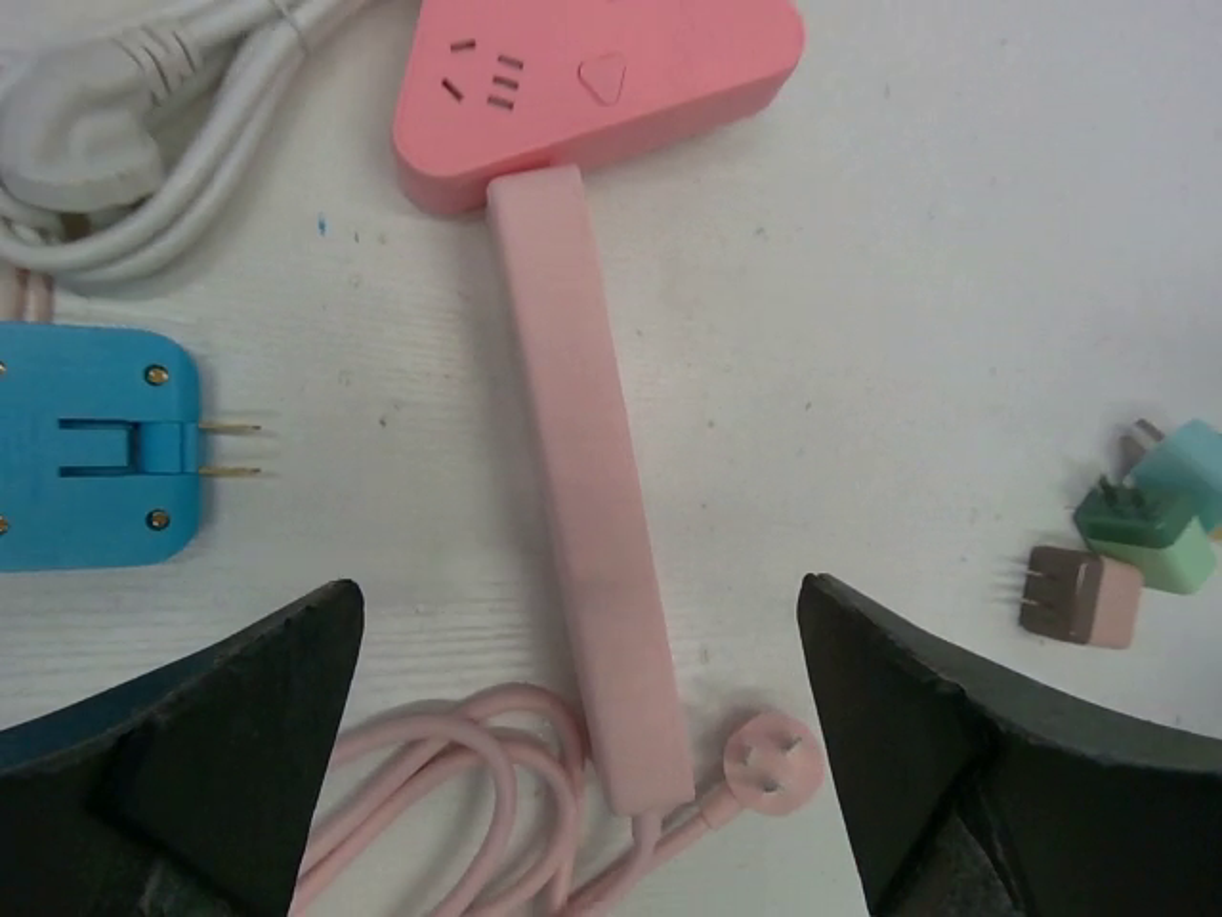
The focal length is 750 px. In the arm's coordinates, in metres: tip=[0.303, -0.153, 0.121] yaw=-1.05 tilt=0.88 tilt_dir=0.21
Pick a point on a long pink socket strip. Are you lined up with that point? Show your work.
Long pink socket strip: at (583, 497)
Spot straight below the gripper: (482, 533)
Gap right in the image: about 0.024 m
Gap up in the image: about 0.014 m
Image right, in the arm's axes = (cos(yaw), sin(yaw)) = (cos(-1.05), sin(-1.05)) = (0.498, -0.867)
Image up, in the arm's axes = (-sin(yaw), cos(yaw)) = (0.867, 0.498)
Move = gap right * image right + gap up * image up = 0.024 * (0.498, -0.867) + 0.014 * (0.867, 0.498) = (0.024, -0.014) m
Target = tip + move = (0.303, -0.153) + (0.024, -0.014) = (0.327, -0.167) m
Length of the move = sqrt(0.024^2 + (-0.014)^2) = 0.028 m
Lined up (within 0.02 m)? 0.028 >= 0.02, so no
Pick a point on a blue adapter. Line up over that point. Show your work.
Blue adapter: at (96, 449)
Spot straight below the gripper: (482, 533)
Gap right in the image: about -0.106 m
Gap up in the image: about 0.028 m
Image right, in the arm's axes = (cos(yaw), sin(yaw)) = (cos(-1.05), sin(-1.05)) = (0.498, -0.867)
Image up, in the arm's axes = (-sin(yaw), cos(yaw)) = (0.867, 0.498)
Move = gap right * image right + gap up * image up = -0.106 * (0.498, -0.867) + 0.028 * (0.867, 0.498) = (-0.029, 0.106) m
Target = tip + move = (0.303, -0.153) + (-0.029, 0.106) = (0.274, -0.047) m
Length of the move = sqrt((-0.029)^2 + 0.106^2) = 0.110 m
Lined up before the move (within 0.02 m)? 0.110 >= 0.02, so no
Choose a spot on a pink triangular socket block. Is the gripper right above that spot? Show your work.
Pink triangular socket block: at (590, 79)
Spot straight below the gripper: (482, 533)
Gap right in the image: about 0.024 m
Gap up in the image: about 0.138 m
Image right, in the arm's axes = (cos(yaw), sin(yaw)) = (cos(-1.05), sin(-1.05)) = (0.498, -0.867)
Image up, in the arm's axes = (-sin(yaw), cos(yaw)) = (0.867, 0.498)
Move = gap right * image right + gap up * image up = 0.024 * (0.498, -0.867) + 0.138 * (0.867, 0.498) = (0.132, 0.048) m
Target = tip + move = (0.303, -0.153) + (0.132, 0.048) = (0.435, -0.105) m
Length of the move = sqrt(0.132^2 + 0.048^2) = 0.140 m
Lined up (within 0.02 m)? 0.140 >= 0.02, so no
